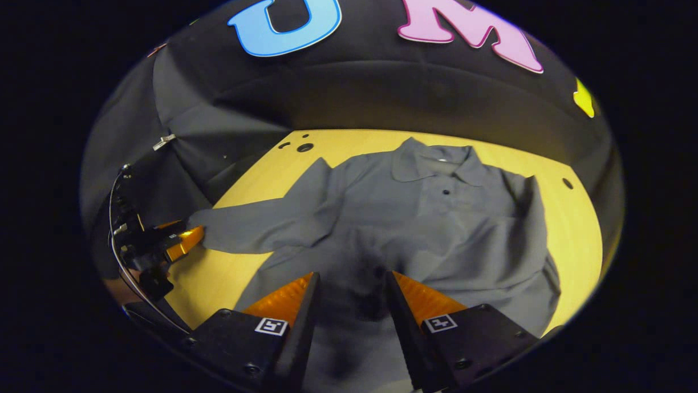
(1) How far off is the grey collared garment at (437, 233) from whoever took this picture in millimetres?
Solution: 248 mm.
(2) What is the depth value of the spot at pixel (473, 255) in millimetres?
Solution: Roughly 204 mm from the viewpoint.
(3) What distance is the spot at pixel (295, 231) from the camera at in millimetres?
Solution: The depth is 281 mm.
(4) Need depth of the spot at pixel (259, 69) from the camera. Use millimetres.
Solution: The camera is 333 mm from the spot at pixel (259, 69).
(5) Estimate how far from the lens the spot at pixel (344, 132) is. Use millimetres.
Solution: Roughly 556 mm from the viewpoint.
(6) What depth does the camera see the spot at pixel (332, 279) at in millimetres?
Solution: I'd estimate 224 mm.
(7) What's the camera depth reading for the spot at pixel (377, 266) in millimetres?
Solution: I'd estimate 227 mm.
